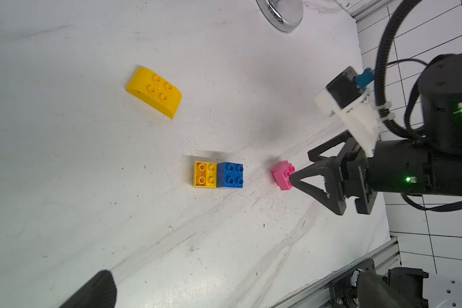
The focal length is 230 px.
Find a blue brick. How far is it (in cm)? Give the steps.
Pixel: (228, 171)
Endpoints: (216, 174), (242, 175)
Size in pixels = √((242 - 216)² + (175 - 174)²) = 26 px
Real size ≈ 3.6 cm
Distance = focal length × real size / size in pixels = 230 × 3.6 / 26 = 31.8 cm
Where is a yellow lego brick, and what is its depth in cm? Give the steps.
Pixel: (149, 88)
Endpoints: (148, 104), (164, 79)
Size in pixels = √((164 - 148)² + (104 - 79)²) = 30 px
Real size ≈ 3.5 cm
Distance = focal length × real size / size in pixels = 230 × 3.5 / 30 = 26.8 cm
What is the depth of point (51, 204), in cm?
21.6
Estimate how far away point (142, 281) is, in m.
0.255
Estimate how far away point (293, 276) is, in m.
0.408
